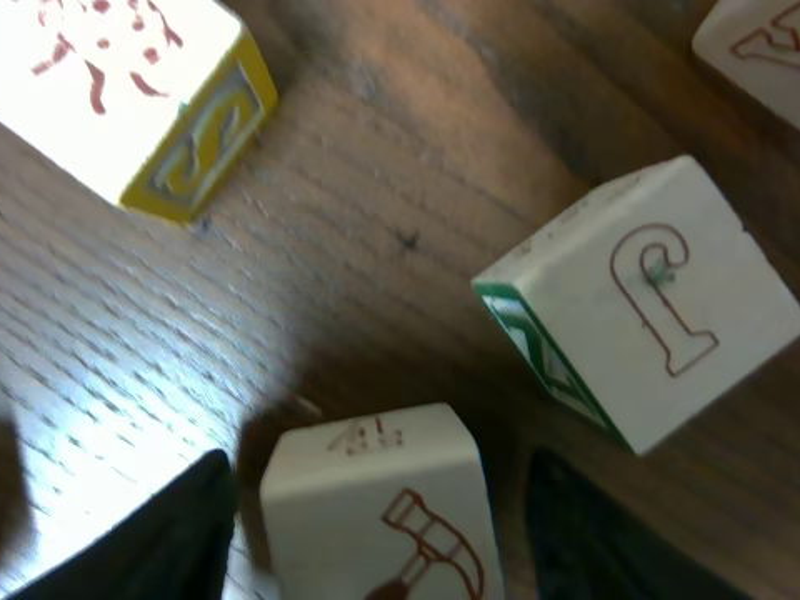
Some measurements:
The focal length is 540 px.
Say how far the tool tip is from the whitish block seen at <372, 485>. About 23 mm straight-line.
